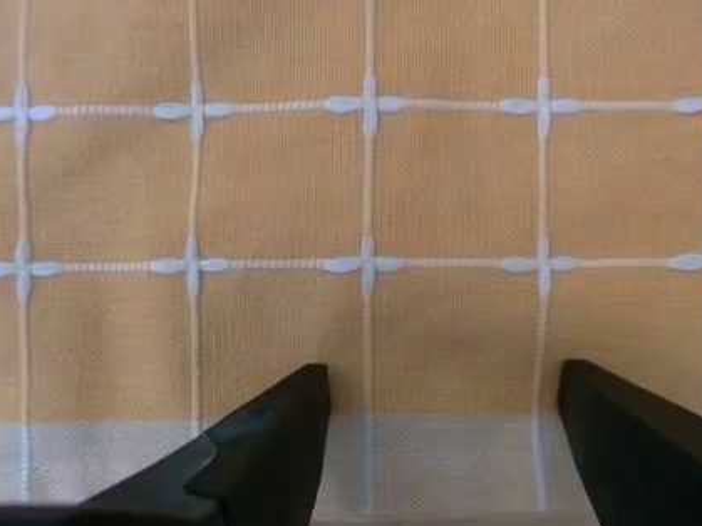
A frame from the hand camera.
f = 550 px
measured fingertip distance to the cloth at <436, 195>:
4.0cm
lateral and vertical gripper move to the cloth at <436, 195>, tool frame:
0.2cm left and 3.8cm up
